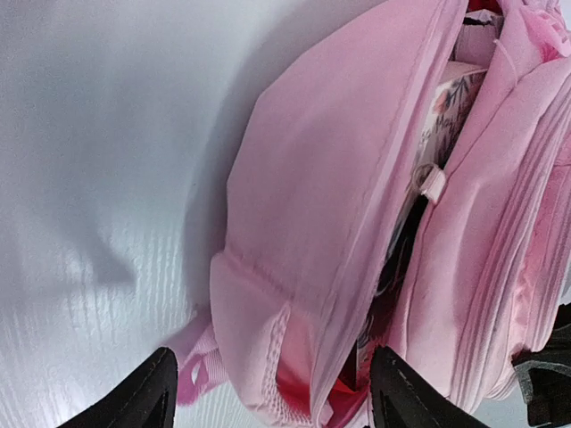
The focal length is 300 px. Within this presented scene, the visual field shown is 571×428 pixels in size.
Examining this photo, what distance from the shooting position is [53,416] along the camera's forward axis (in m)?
0.095

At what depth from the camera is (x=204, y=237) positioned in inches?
4.89

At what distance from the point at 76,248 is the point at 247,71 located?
9.1 cm

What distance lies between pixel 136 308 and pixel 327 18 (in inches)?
6.13

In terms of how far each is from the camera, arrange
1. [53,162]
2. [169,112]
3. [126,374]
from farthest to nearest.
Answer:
[126,374] > [169,112] > [53,162]

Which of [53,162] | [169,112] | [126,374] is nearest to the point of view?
[53,162]

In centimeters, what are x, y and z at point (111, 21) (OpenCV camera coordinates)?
(-5.1, -5.7, 7.1)

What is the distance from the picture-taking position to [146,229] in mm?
105

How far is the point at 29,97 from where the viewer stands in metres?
0.064

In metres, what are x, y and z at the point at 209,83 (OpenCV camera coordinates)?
(-0.025, -0.045, 0.101)

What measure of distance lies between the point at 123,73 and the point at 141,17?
1.9 cm

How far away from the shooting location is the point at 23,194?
0.071 m

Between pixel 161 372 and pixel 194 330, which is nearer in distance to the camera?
pixel 161 372

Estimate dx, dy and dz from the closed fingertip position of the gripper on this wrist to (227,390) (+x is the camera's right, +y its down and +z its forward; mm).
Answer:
(-34, 69, 81)

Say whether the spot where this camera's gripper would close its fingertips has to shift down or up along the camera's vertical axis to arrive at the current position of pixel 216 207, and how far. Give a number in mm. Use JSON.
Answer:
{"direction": "up", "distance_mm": 52}

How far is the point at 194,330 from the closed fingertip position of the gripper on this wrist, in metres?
0.061

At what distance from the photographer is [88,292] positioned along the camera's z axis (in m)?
0.096

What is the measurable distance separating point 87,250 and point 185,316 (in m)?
0.058

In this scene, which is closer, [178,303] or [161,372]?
[161,372]

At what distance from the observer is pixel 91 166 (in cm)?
8.4

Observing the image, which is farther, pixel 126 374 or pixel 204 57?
pixel 126 374

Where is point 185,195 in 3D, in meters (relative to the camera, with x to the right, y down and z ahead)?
(-0.035, -0.005, 0.111)

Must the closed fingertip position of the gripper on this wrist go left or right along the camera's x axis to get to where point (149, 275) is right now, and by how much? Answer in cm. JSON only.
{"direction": "left", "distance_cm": 5.2}

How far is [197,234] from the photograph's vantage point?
0.397ft

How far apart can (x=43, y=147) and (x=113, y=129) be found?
0.078 feet

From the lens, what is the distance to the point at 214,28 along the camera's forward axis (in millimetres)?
94

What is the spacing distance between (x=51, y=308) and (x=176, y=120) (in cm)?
8.4
